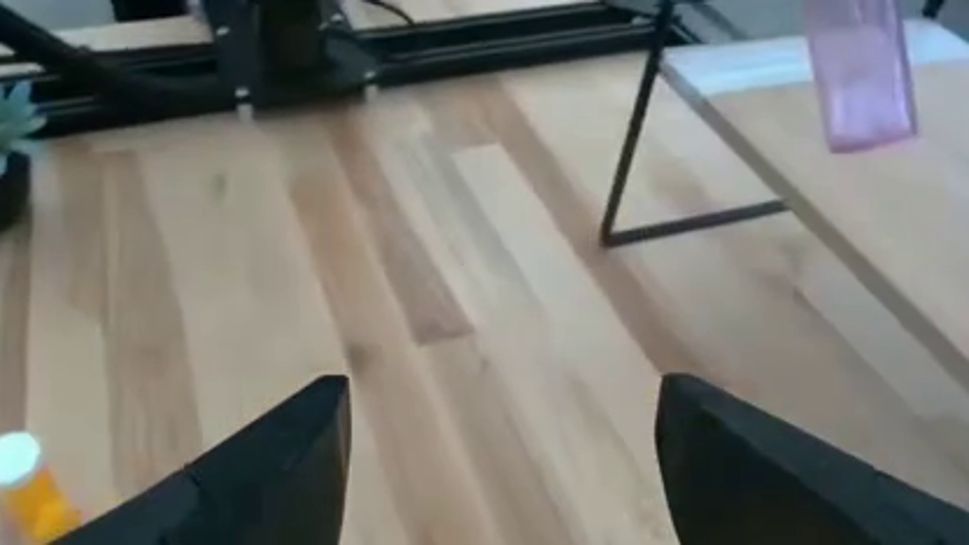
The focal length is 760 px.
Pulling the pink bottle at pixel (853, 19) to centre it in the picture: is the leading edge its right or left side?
Left
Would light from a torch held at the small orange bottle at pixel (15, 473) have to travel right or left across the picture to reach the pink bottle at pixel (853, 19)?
Right
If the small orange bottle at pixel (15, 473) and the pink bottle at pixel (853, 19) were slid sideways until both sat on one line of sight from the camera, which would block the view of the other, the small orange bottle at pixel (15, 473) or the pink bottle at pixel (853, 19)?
The pink bottle
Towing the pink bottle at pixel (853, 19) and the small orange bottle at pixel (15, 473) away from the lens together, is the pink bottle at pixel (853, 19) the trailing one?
Yes
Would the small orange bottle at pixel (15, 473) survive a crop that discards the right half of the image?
Yes
